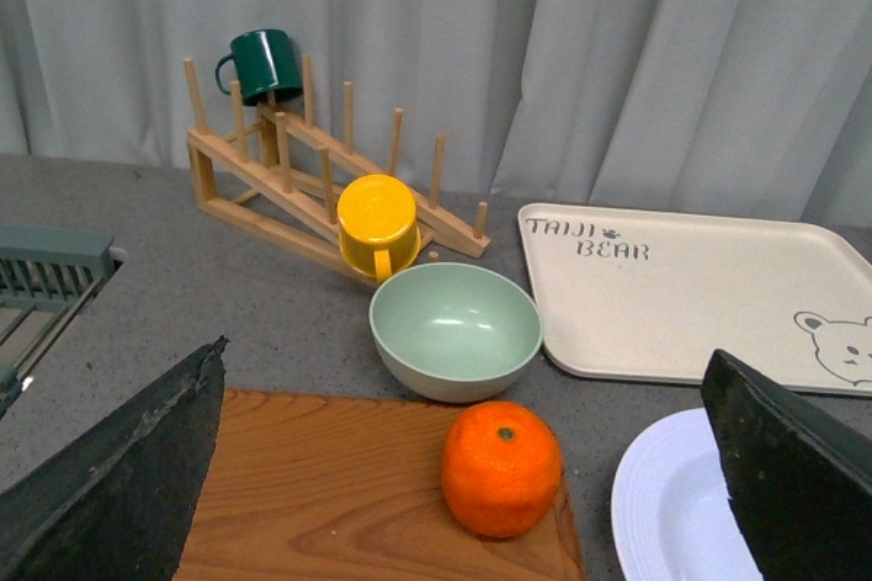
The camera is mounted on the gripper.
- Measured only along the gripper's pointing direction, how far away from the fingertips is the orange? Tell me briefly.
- It's 153 mm.
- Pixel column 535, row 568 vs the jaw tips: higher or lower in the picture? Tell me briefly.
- Pixel column 535, row 568 is lower in the picture.
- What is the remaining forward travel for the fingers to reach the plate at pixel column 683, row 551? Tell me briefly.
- About 144 mm, forward only.
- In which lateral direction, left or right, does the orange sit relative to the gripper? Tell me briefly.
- I'm going with right.
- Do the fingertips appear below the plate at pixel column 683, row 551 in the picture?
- No.
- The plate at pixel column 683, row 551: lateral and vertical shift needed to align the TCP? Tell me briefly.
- The offset is 165 mm to the right and 272 mm down.
